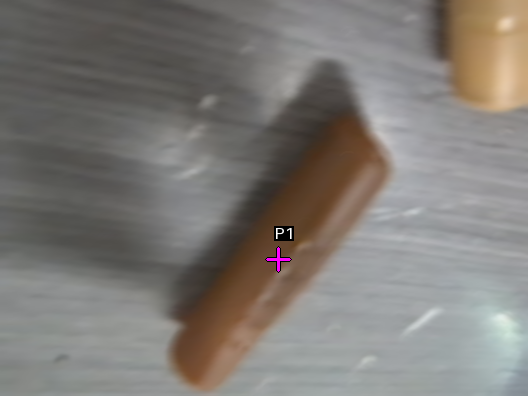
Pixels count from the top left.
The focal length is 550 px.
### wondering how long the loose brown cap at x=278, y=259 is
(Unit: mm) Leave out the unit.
58

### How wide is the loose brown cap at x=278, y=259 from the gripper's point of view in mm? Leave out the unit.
14

